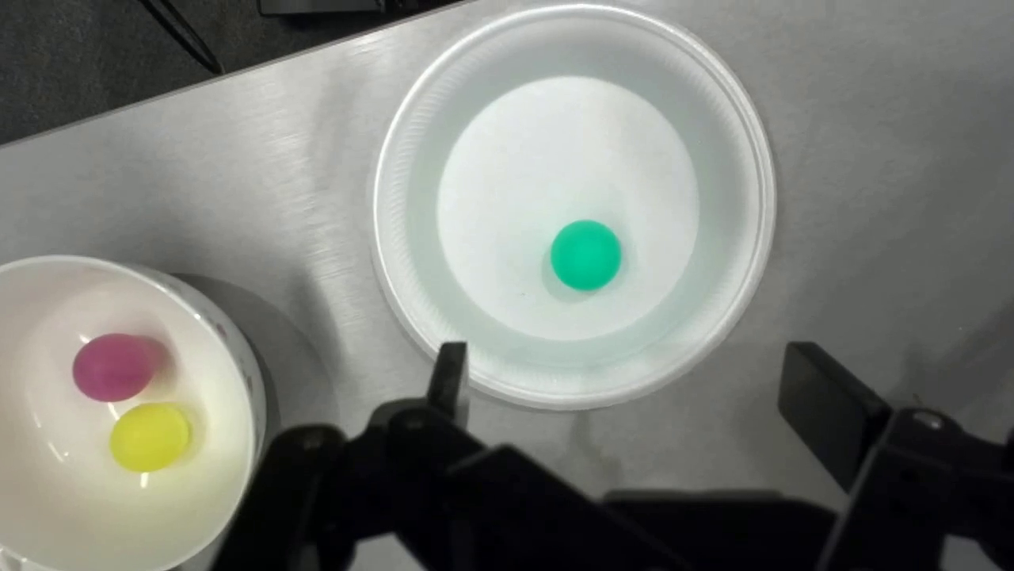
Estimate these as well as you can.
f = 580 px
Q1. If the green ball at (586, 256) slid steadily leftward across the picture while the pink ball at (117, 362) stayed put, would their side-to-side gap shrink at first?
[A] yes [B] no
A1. [A] yes

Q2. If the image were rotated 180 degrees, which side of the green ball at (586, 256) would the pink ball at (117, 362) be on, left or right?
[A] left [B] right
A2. [B] right

